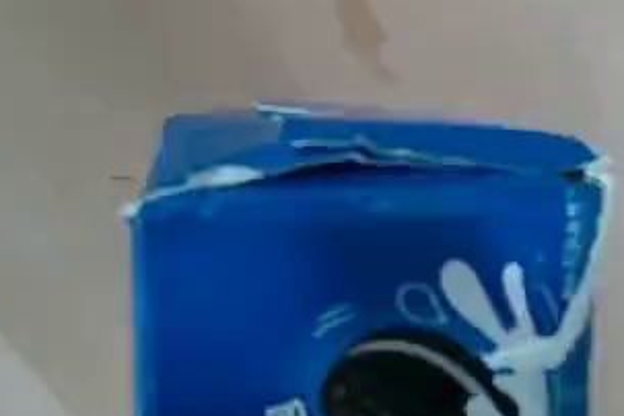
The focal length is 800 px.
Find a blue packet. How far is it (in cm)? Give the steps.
Position in the image: (365, 287)
Edges: (136, 380), (587, 380)
Span in the image = 587 - 136 = 451 px
Actual span ≈ 4.9 cm
Depth = focal length × actual span / span in the image = 800 × 4.9 / 451 = 8.7 cm
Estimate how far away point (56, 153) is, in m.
0.553
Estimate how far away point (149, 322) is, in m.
0.083
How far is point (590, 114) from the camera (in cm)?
51.1
